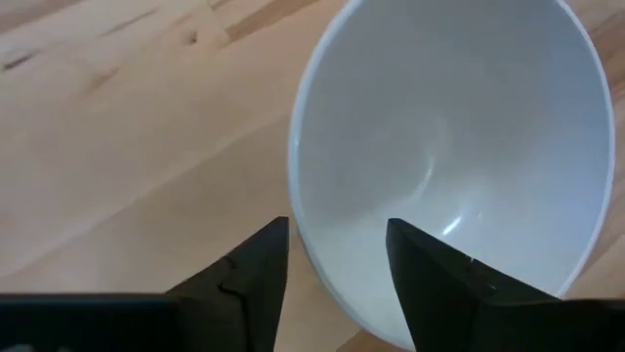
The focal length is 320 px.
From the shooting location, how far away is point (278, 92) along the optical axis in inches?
6.75

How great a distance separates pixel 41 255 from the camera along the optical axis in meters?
0.14

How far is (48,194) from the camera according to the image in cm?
14.3

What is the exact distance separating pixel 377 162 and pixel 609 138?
0.10 m

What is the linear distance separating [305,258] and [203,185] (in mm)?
70

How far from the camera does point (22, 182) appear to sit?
14.0 centimetres

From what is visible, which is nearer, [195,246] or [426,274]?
[426,274]

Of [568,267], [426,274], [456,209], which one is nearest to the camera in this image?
[426,274]

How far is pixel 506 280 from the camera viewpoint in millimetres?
66

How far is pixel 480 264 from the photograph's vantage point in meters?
0.07

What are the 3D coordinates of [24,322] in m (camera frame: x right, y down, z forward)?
(-0.032, 0.016, 0.034)

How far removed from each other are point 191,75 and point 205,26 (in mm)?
26

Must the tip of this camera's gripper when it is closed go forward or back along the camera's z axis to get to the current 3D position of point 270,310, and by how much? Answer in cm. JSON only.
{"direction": "back", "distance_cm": 3.1}

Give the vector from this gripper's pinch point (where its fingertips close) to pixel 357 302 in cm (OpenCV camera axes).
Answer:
(0.6, 2.8, 0.9)

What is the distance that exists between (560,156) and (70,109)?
23.1 cm

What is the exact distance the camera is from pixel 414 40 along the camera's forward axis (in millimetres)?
133

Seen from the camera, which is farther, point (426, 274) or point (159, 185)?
point (159, 185)

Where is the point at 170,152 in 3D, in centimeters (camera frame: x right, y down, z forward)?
(-7.2, -1.3, 15.7)

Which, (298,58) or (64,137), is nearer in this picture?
(64,137)

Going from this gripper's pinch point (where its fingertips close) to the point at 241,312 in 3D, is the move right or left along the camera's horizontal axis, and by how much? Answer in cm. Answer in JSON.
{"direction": "left", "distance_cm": 2.3}

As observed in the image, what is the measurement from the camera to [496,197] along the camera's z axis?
0.17 metres

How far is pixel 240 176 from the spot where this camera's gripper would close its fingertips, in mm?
80

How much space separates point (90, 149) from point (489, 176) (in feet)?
0.66

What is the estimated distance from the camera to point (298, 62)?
17.3 centimetres

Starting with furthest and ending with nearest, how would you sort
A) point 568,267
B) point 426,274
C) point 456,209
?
point 456,209, point 568,267, point 426,274

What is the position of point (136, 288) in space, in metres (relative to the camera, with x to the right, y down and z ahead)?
(-0.089, 0.055, 0.157)

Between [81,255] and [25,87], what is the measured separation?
0.08 meters
